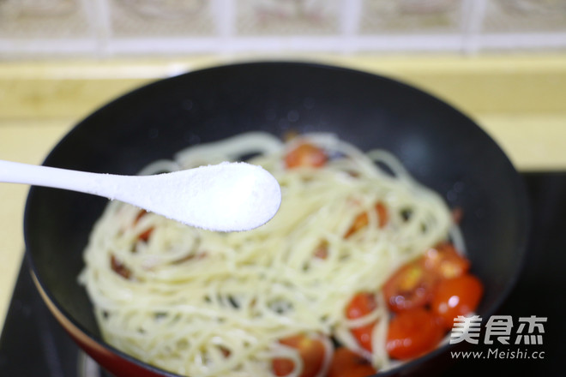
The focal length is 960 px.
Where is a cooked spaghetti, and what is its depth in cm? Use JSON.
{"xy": [262, 264], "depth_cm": 52.8}
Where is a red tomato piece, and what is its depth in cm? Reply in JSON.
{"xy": [412, 333], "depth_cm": 48.5}
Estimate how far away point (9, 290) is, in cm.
52.7
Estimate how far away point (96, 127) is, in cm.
52.7
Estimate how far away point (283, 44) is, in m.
0.627
